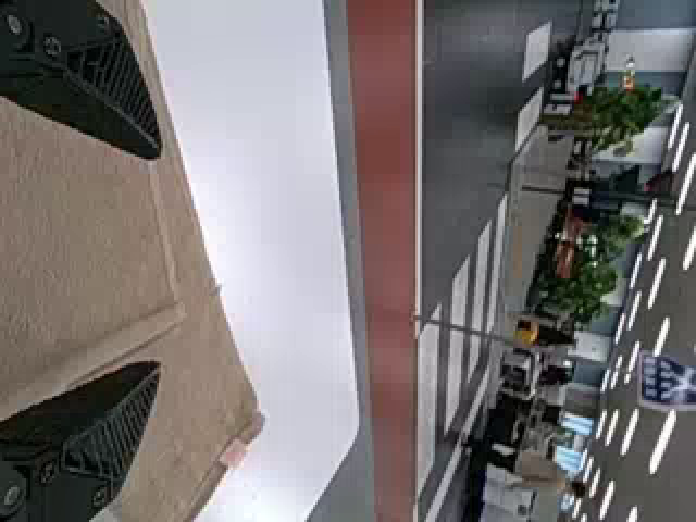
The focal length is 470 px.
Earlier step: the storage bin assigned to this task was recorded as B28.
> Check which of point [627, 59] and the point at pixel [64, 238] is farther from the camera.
Point [627, 59] sits farther back.
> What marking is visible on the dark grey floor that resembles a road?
It bears white stripes resembling a pedestrian crossing.
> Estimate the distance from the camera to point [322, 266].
0.60 metres from the camera.
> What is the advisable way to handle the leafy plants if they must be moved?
Gently, without crushing the leaves.
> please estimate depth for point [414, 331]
That's 3.69 metres.
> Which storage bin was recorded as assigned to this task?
The assigned storage bin was recorded as B28.
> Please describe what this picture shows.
The picture is a sideways view of a large indoor space, with black gripper fingers over a brown surface in the foreground and a mock street with striped markings, green plants and ceiling lights beyond.
